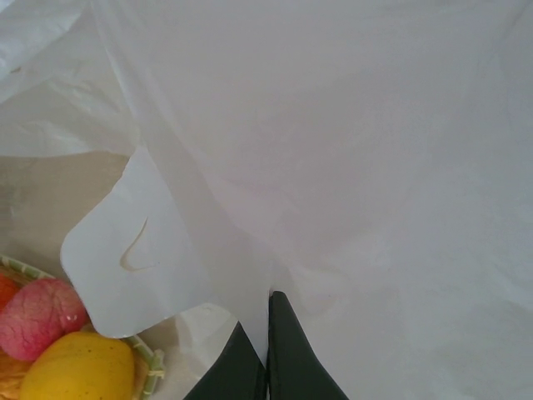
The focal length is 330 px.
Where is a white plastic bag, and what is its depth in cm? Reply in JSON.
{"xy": [339, 146], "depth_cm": 26.0}
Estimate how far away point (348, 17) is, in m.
0.262
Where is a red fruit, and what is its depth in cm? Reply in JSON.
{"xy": [45, 312], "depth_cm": 25.4}
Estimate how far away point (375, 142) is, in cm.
25.9
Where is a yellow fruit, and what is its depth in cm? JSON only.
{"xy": [87, 366], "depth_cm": 23.2}
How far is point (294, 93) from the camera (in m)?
0.264
